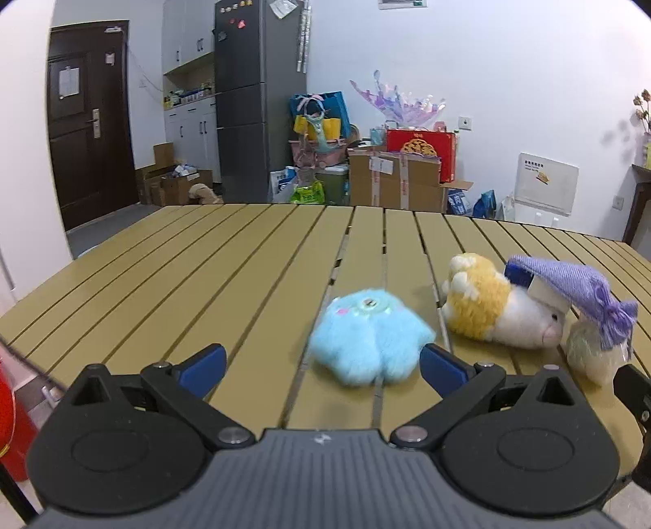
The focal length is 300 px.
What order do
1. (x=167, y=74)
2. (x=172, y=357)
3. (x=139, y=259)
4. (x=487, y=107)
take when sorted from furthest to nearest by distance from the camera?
(x=167, y=74) > (x=487, y=107) > (x=139, y=259) > (x=172, y=357)

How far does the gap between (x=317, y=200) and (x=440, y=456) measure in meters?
2.02

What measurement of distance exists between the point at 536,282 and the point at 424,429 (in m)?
0.21

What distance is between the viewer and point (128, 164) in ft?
8.62

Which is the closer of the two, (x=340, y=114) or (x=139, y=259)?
(x=139, y=259)

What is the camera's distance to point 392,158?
4.795ft

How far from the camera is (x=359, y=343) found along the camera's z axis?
0.21m

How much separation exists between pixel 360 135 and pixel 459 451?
7.439 feet

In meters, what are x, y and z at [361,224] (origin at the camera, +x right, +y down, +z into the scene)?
(0.066, -0.083, 0.521)

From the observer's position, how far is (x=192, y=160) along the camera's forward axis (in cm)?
279.0

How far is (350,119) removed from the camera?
203.7 centimetres

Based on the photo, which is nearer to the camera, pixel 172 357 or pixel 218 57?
pixel 172 357

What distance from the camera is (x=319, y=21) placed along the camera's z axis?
1823mm

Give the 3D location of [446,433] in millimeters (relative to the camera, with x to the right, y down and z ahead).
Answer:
(29, 38, 61)

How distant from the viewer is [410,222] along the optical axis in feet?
1.73

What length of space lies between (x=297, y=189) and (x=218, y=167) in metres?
1.21

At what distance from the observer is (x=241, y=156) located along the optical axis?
2.10m
